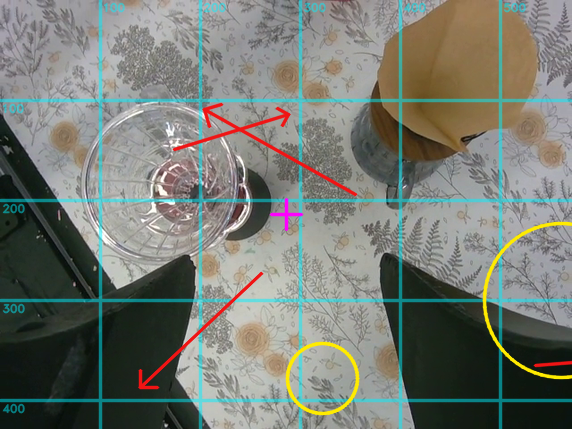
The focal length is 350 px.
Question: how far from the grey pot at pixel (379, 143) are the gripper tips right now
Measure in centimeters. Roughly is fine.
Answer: 24 centimetres

